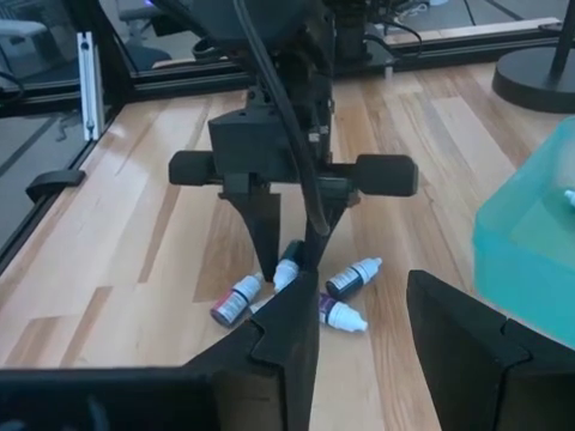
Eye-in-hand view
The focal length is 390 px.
Q: Of the spot at [97, 122] and the spot at [415, 285], which one is farther from the camera? Tell me briefly.
A: The spot at [97, 122] is the more distant one.
Q: How much deeper does the spot at [422, 156] sit in the image than the spot at [71, 292]? A rough figure will do. Tell me briefly.
A: 7 cm, approximately.
Q: Can you tell if the spot at [447, 357] is more than 20 cm away from the camera?
A: no
Q: From the camera, how far is the spot at [371, 205]? A rough figure will do. Tell me briefly.
A: The depth is 37 cm.
Q: I want to know how far the spot at [95, 304] is from the camera. A rough figure will do. Tell me briefly.
A: 33 cm.
Q: how far between the spot at [97, 122] and the spot at [447, 357]
A rough figure will do. Tell me briefly.
A: About 59 cm apart.
